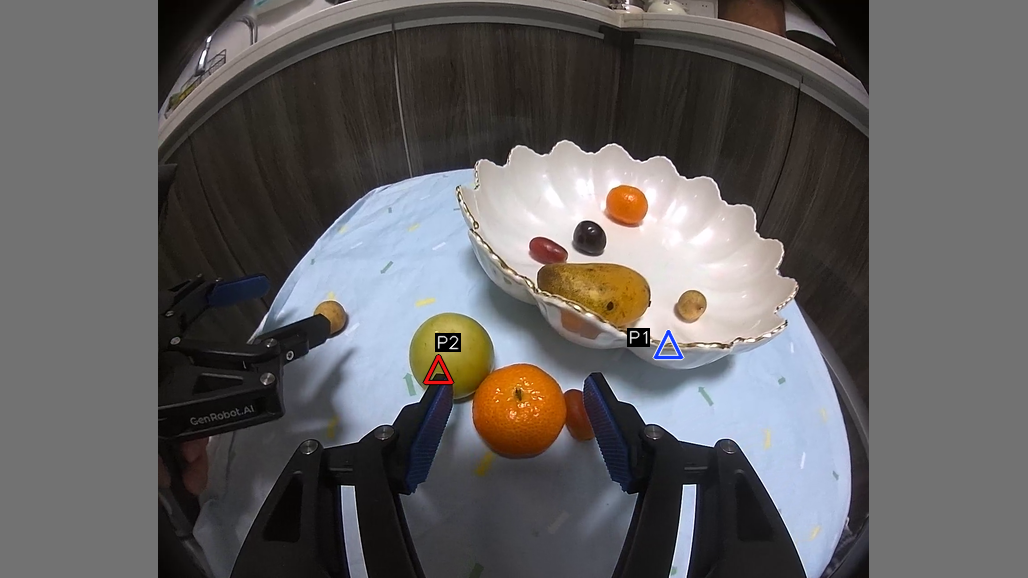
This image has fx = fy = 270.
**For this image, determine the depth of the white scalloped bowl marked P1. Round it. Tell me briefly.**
Its depth is about 10 cm.

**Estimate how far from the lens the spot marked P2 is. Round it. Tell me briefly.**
Approximately 13 cm.

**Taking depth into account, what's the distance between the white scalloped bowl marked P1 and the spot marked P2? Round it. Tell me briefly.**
That's roughly 11 cm.

